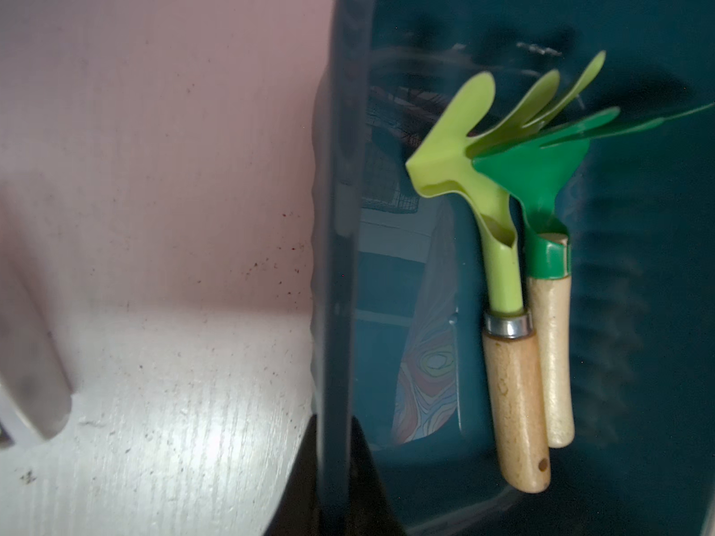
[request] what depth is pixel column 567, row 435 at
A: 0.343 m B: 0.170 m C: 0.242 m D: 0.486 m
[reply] B: 0.170 m
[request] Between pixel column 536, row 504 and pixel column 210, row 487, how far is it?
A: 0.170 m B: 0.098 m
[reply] A: 0.170 m
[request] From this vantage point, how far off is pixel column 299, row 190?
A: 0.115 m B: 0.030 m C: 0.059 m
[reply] A: 0.115 m
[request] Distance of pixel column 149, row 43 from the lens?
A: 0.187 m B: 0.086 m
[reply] B: 0.086 m
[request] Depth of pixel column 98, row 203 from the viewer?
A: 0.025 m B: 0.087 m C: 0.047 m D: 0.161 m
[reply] B: 0.087 m
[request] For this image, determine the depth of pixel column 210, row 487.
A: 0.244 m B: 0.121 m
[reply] B: 0.121 m
